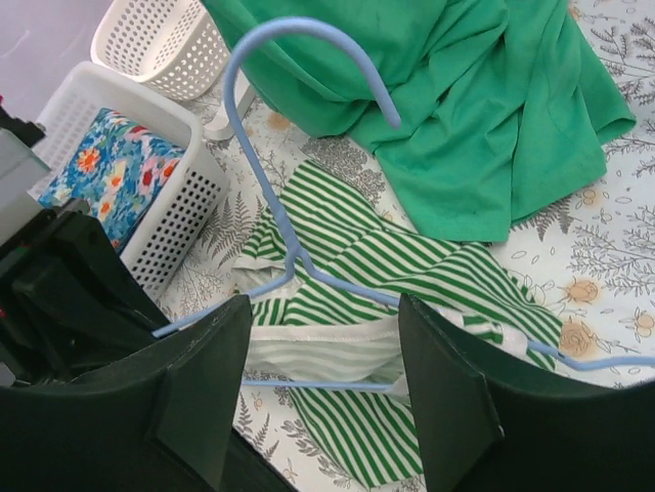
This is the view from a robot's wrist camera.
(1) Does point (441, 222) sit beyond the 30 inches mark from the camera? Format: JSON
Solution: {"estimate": false}
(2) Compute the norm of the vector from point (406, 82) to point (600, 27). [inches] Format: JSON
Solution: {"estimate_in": 7.2}
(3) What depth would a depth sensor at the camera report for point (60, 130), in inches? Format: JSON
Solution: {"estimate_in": 23.6}
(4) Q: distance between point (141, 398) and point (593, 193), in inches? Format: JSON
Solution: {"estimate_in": 14.9}
